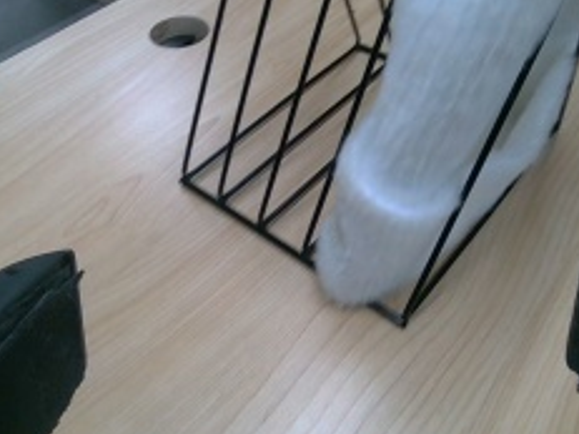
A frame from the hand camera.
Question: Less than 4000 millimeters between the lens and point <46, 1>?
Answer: Yes.

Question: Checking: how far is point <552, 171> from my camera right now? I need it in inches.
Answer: 13.3 inches.

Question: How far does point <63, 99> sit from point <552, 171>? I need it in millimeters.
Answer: 333 millimeters.

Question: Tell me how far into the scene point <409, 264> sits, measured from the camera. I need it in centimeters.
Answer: 24.9 centimeters.

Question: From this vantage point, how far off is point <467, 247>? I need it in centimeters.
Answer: 30.1 centimeters.

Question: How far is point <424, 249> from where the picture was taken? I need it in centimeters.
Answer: 24.4 centimeters.

